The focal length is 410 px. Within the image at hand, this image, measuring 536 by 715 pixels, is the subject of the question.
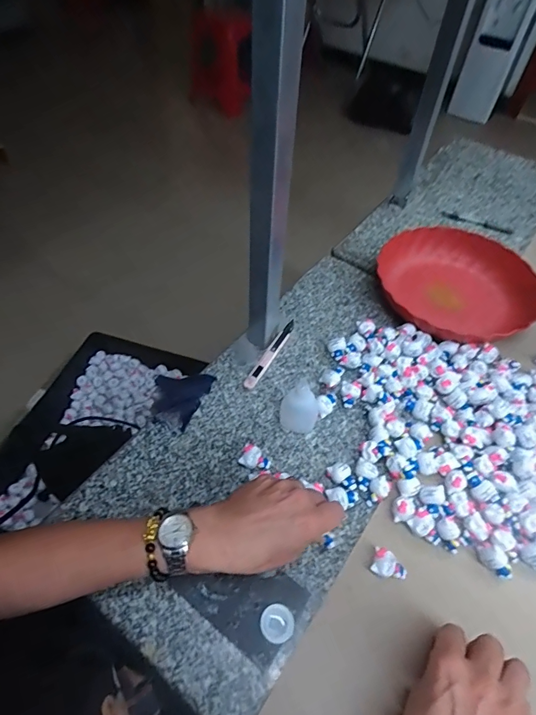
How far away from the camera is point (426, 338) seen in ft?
1.913

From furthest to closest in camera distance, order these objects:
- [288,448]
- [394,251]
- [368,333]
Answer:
[394,251], [368,333], [288,448]

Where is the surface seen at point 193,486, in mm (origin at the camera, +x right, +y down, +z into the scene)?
(-85, 146, 461)

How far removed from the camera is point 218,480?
46.6 cm

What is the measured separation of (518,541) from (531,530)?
0.018 metres

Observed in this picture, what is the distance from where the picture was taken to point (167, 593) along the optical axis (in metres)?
0.396

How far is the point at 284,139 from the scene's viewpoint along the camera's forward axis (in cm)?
38.1

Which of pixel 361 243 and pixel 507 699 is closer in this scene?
pixel 507 699

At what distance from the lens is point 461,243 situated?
699 mm

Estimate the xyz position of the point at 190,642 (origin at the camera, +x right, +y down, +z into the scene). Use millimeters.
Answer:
(-71, 263, 374)

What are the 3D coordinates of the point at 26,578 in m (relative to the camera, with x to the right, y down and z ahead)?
(-0.193, 0.177, 0.324)

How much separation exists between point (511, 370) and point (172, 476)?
46.6cm

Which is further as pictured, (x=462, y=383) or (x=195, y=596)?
(x=462, y=383)

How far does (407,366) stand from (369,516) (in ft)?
0.682

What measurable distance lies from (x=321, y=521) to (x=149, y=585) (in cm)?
18.6

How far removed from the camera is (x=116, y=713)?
298 mm

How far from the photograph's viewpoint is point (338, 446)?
49.8 cm

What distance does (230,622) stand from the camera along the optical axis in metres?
0.368

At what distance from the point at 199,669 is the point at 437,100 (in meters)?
0.827

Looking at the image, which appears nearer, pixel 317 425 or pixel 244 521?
pixel 244 521

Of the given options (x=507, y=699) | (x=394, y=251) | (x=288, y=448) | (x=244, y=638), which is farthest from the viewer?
(x=394, y=251)

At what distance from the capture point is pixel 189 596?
37.9 cm

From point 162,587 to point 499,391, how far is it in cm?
46.5
